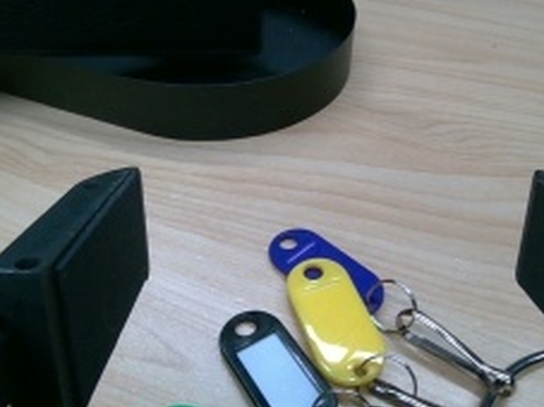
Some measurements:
[request] i need the depth for pixel (473, 269)
Round it.
[reply] 19cm.
[request] What's the straight distance from pixel (473, 269) over to pixel (195, 144)? Round it.
[reply] 13cm.
[request] Say the depth of pixel (101, 345). Round it.
[reply] 8cm.
[request] Range to pixel (195, 144)? Round it.
[reply] 24cm.
[request] What is the depth value of pixel (118, 82)? Round it.
[reply] 23cm.
[request] Estimate the camera's range to pixel (231, 374). Round it.
[reply] 16cm.
[request] How far off is pixel (542, 106) from pixel (231, 374)? Round it.
[reply] 21cm.
